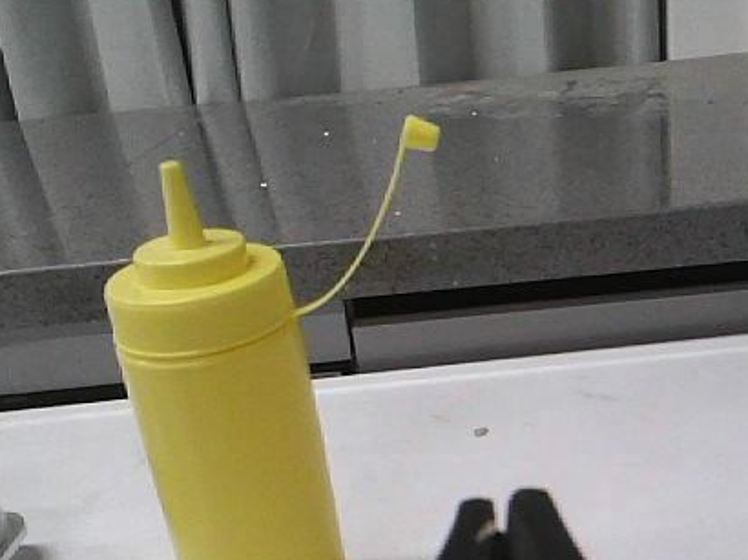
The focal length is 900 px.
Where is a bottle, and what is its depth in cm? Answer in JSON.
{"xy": [210, 351], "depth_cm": 28.5}
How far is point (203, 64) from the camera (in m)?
1.107
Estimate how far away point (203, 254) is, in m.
0.299
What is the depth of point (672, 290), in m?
0.604
